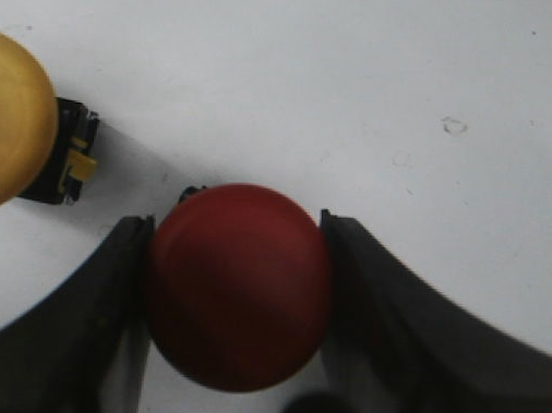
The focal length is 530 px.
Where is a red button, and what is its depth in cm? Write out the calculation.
Location: (239, 264)
Opposite edges: (237, 184), (237, 390)
Span in the image = 390 − 184 = 206 px
Actual span ≈ 3.9 cm
Distance = focal length × actual span / span in the image = 530 × 3.9 / 206 = 10.0 cm
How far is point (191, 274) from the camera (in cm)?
10.3
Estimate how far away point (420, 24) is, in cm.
20.0
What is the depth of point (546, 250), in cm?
19.4
